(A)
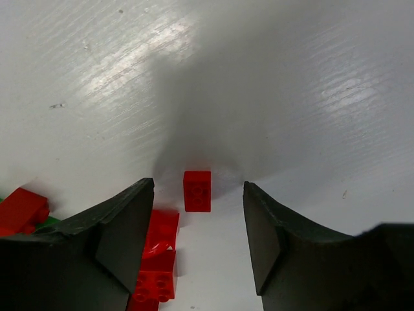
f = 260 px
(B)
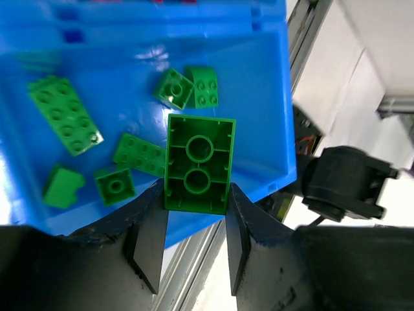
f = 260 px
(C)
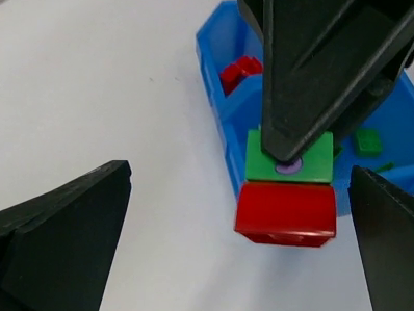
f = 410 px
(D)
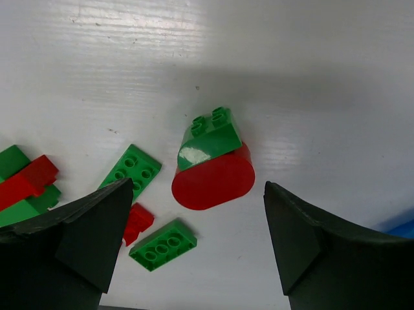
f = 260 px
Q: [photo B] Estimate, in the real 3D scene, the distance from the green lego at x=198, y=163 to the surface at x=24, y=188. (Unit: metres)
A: About 0.139 m.
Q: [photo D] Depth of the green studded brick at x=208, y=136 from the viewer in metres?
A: About 0.168 m.
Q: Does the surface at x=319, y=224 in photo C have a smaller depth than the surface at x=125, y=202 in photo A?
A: No.
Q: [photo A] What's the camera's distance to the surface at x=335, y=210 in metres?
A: About 0.165 m.
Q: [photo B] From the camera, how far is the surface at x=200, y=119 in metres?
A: About 0.123 m.
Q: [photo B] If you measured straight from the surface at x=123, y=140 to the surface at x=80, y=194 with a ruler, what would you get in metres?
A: About 0.067 m.
